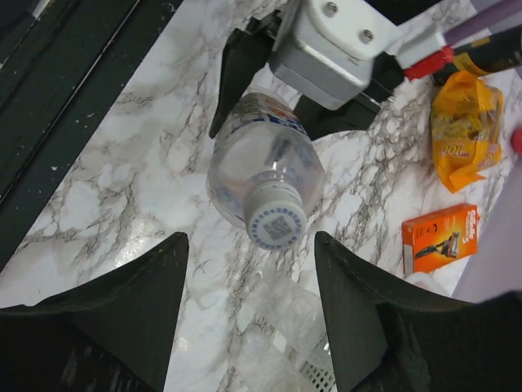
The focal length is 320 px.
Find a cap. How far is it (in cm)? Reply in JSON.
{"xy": [274, 214], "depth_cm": 14.8}
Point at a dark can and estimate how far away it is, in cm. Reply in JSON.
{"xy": [493, 53], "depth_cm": 46.2}
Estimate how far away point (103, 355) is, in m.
0.072
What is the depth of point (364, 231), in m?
0.537
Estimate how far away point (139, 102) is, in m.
0.373
